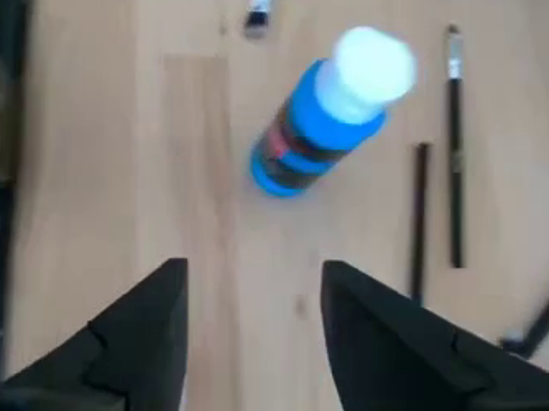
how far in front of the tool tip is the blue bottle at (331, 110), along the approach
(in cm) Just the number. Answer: 8.6
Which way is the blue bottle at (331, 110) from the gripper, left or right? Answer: right
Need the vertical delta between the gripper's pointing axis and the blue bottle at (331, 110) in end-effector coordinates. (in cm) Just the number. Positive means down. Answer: -1.7
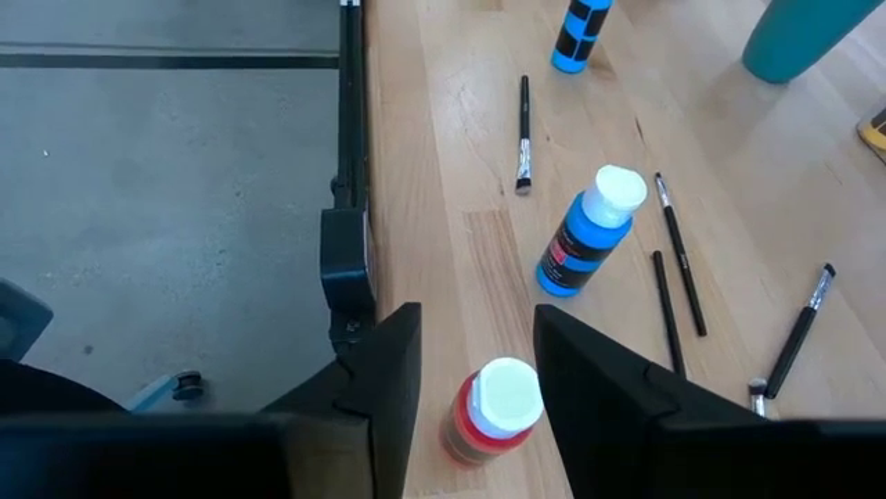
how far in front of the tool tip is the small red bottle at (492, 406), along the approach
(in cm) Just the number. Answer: 3.6
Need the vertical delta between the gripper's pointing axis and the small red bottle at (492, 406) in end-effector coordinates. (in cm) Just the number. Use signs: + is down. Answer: +5.5
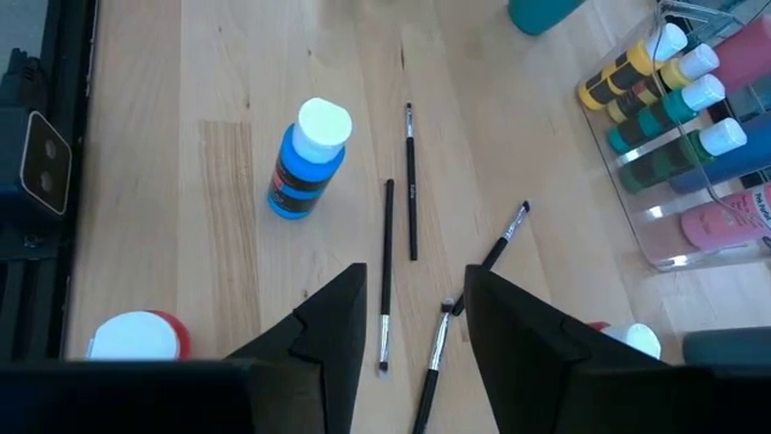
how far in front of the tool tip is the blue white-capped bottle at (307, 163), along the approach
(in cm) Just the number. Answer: 10.5
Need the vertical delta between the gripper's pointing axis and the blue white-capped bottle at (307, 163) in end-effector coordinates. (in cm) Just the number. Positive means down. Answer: -0.9
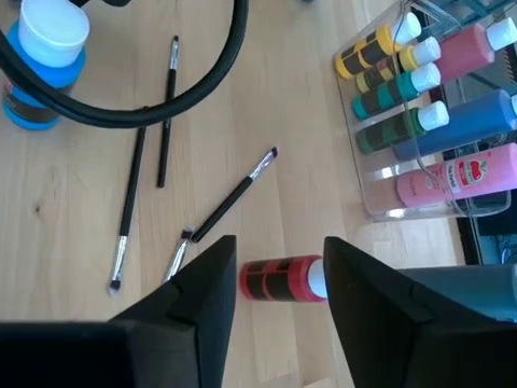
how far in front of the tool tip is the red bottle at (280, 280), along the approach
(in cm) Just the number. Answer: 12.3
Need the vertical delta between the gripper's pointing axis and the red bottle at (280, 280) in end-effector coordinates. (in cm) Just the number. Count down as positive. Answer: +9.6
